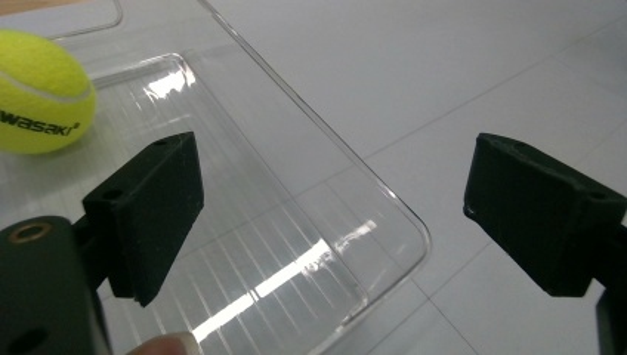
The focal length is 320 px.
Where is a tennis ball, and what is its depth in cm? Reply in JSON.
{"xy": [46, 88], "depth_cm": 16.4}
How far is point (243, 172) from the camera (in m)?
0.20
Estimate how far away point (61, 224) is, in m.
0.06
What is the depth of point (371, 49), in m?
0.31
